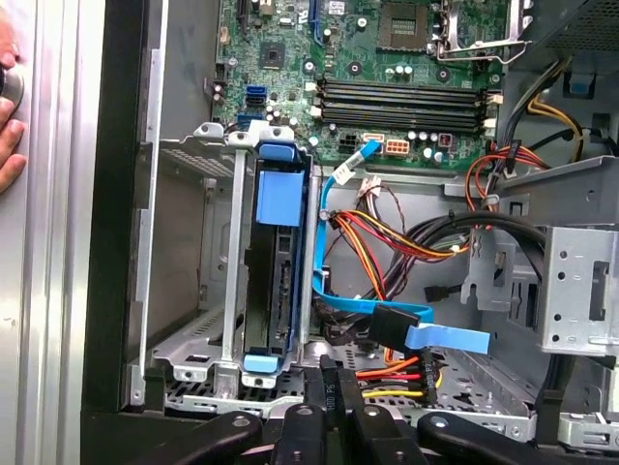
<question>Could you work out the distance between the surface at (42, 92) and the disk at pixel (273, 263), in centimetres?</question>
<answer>32.0 centimetres</answer>
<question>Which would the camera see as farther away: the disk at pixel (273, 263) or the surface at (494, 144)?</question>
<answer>The surface at (494, 144).</answer>
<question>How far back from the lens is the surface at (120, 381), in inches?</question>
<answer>Estimated at 7.1 inches.</answer>
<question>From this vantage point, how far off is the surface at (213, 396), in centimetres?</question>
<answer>About 19.0 centimetres from the camera.</answer>
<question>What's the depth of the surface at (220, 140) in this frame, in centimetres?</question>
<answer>Its depth is about 19.8 centimetres.</answer>
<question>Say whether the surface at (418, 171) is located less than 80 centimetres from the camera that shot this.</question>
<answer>Yes</answer>
